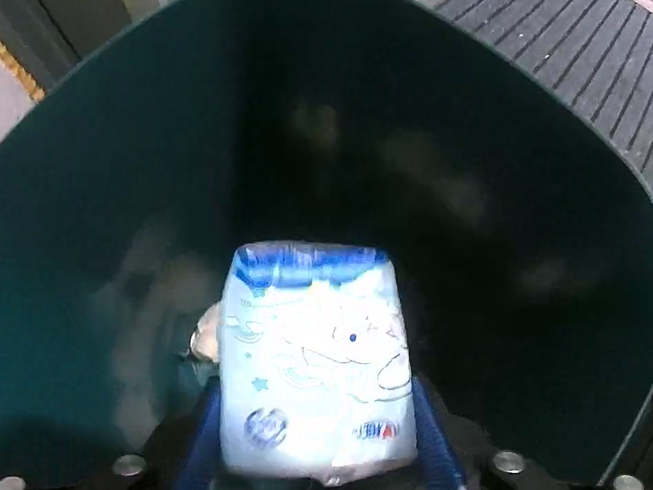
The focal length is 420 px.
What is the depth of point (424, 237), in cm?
24.8
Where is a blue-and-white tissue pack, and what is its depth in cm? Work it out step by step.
Pixel: (309, 334)
Edges: (219, 366), (408, 360)
Size in the image = √((408 − 219)² + (366 − 360)²) = 189 px
True size ≈ 5.3 cm
Depth = focal length × true size / size in the image = 420 × 5.3 / 189 = 11.8 cm
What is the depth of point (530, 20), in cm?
48.8
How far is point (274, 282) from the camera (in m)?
0.13
